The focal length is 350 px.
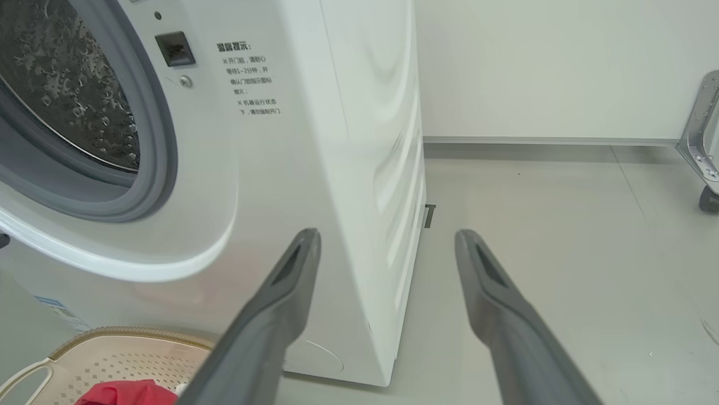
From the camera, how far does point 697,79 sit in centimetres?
70.6

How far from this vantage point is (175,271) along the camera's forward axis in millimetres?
414

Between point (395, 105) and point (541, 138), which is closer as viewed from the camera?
point (395, 105)

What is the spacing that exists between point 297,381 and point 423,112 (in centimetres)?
71.2

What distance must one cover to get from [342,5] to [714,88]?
0.889 m

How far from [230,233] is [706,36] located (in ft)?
3.138

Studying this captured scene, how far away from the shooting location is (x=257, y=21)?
0.699ft

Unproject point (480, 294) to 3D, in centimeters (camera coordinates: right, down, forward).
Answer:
(3.1, 2.4, 8.7)

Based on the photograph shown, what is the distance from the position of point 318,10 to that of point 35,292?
0.672 meters

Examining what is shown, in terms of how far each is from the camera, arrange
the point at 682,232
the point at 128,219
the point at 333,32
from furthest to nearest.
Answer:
1. the point at 682,232
2. the point at 128,219
3. the point at 333,32

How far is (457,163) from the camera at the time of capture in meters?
1.012

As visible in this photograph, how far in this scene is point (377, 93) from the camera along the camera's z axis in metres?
0.397

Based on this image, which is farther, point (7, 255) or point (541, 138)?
point (541, 138)

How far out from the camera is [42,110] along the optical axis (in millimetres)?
490

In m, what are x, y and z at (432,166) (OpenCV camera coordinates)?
(0.209, -0.105, 1.013)

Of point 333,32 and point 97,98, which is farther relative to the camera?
point 97,98

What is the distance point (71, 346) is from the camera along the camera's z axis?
474 mm

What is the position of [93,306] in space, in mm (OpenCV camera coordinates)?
(-424, 164, 533)

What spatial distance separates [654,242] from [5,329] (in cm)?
141.9

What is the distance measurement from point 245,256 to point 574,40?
797 millimetres

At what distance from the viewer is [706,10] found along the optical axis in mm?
635

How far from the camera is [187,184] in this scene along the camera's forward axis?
339 mm

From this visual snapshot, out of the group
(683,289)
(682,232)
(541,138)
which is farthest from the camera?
(541,138)
